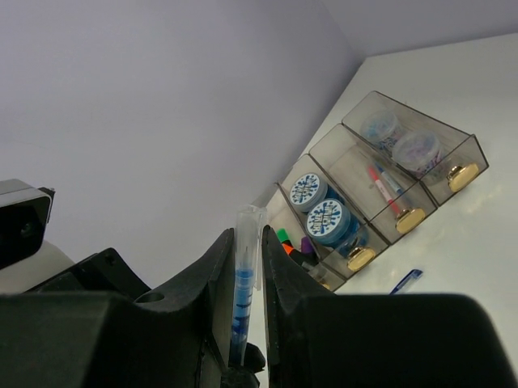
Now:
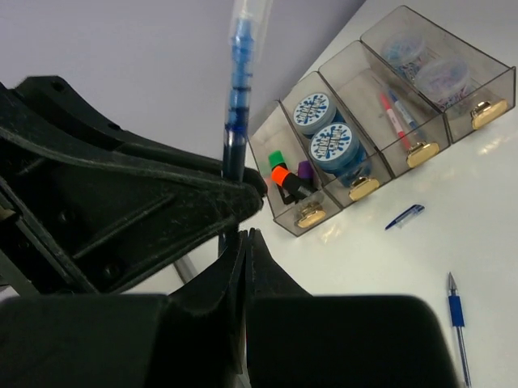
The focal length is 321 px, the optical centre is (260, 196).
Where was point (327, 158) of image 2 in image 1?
[322, 233]
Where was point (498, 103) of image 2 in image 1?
[468, 167]
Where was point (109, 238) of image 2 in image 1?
moved
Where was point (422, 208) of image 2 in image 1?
[421, 272]
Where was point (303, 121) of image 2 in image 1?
[298, 200]
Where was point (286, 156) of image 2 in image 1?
[290, 233]
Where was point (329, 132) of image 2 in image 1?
[322, 208]
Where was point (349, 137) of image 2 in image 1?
[339, 212]
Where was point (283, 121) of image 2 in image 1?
[283, 201]
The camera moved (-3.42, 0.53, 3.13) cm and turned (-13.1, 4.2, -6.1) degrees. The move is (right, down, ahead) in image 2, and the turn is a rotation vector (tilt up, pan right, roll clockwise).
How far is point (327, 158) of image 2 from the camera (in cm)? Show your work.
Same point in image 1: (322, 233)
Lens distortion: small
Corrected for the turn = (322, 233) rotated by (13.1, -4.2, 6.1) degrees = (297, 164)
Shift in x = 297 - 327 = -30 px
Pixels from centre = 297 - 260 = 37 px
Depth = (focal length · move right - pixels from centre · move ahead) / shift = (321 · (-3.42) - 37 · 3.13) / (-30) = (-1097.82 - 115.81) / (-30) = -1213.63 / (-30) = 40.5 cm
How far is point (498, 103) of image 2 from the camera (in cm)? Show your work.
Same point in image 1: (468, 167)
Lens distortion: small
Corrected for the turn = (468, 167) rotated by (13.1, -4.2, 6.1) degrees = (449, 115)
Shift in x = 449 - 498 = -49 px
Pixels from centre = 449 - 260 = 189 px
Depth = (focal length · move right - pixels from centre · move ahead) / shift = (321 · (-3.42) - 189 · 3.13) / (-49) = (-1097.82 - 591.57) / (-49) = -1689.39 / (-49) = 34.5 cm
